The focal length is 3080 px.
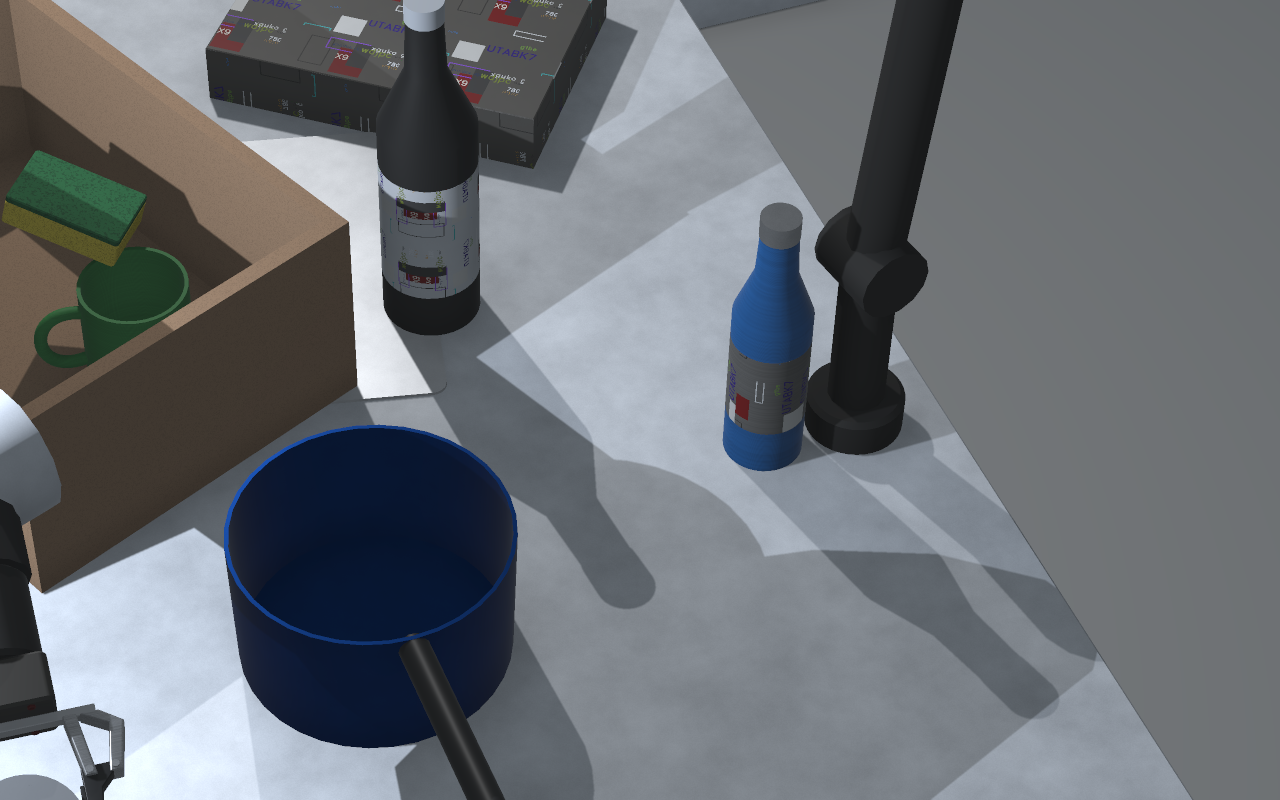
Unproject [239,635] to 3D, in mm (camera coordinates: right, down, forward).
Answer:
(-276, 162, 2119)

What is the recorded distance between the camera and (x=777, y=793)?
2.10 metres

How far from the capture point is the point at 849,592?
2.22 meters

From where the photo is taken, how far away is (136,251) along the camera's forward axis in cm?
232.0

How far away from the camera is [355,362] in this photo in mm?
2330

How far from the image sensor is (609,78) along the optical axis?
2.61m

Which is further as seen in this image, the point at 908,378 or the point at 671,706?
the point at 908,378

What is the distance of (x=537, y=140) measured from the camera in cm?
251.9

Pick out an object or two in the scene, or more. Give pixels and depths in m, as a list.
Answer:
- pot (376,575): 2.216 m
- sponge (74,208): 2.293 m

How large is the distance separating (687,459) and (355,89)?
1.494ft

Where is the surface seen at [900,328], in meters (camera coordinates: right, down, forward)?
(0.306, -0.084, 3.612)

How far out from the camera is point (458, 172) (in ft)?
7.47

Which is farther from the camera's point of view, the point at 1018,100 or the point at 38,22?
the point at 1018,100

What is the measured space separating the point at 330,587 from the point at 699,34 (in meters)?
0.69

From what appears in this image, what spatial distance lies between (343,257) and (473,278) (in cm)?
15.5

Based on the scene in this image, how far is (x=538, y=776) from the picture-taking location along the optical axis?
2.10m

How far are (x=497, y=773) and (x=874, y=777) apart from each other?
0.26 meters
